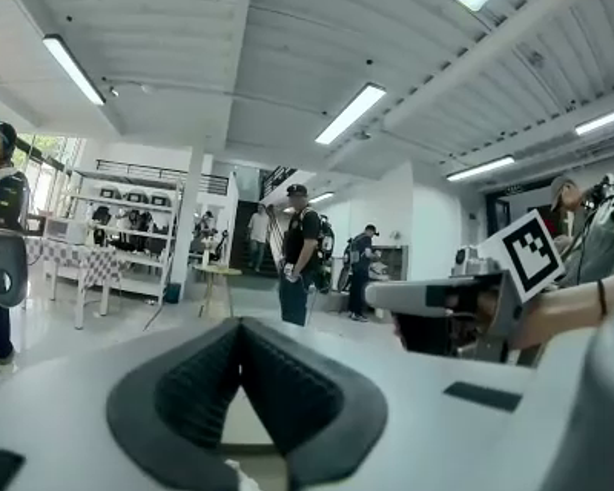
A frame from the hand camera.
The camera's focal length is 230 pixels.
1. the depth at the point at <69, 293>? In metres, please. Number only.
2.02
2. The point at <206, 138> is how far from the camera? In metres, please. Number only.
3.44
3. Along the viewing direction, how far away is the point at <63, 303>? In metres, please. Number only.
1.73
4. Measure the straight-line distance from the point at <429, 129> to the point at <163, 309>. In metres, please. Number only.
4.51
